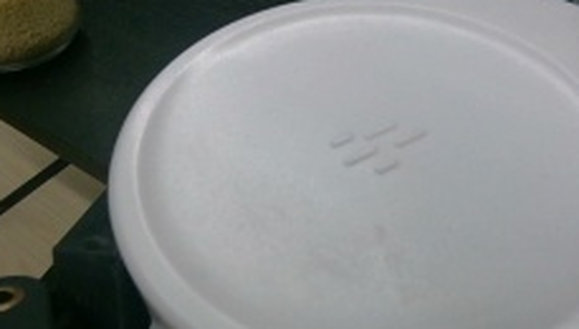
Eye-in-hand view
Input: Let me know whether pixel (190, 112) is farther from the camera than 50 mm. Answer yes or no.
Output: yes
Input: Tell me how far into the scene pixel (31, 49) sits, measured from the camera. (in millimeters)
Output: Depth: 252 mm.
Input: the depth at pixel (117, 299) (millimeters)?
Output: Its depth is about 72 mm.
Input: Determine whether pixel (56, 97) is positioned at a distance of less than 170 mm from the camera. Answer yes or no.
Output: no
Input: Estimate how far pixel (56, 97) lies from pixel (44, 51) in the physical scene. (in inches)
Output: Roughly 1.1 in in a straight line.
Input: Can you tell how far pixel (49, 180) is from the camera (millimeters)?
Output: Close to 472 mm.
